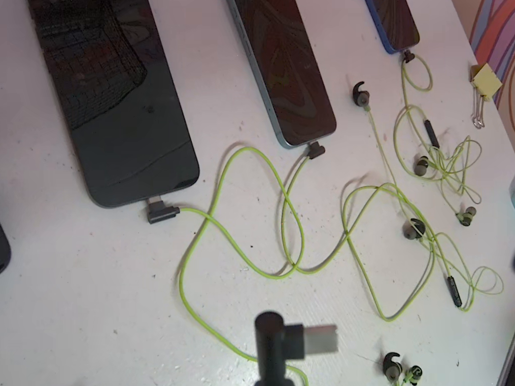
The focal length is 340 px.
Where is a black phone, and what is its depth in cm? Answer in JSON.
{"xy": [96, 28], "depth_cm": 21.4}
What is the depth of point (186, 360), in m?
0.22
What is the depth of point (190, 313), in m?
0.21
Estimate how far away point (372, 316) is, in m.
0.32
